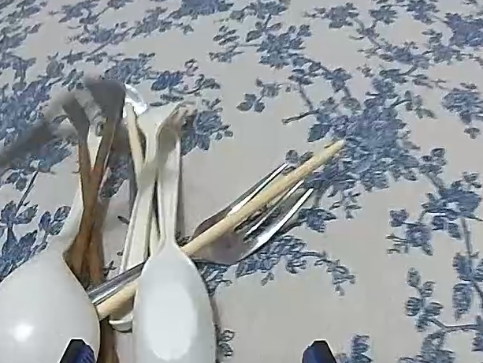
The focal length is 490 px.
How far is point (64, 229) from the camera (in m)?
0.234
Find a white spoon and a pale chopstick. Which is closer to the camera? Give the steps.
White spoon: at (176, 347), depth ≈ 17.1 cm
Pale chopstick: at (325, 155), depth ≈ 23.4 cm
Depths: 17.1 < 23.4
Answer: white spoon
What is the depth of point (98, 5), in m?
0.403
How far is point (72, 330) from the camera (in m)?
0.174
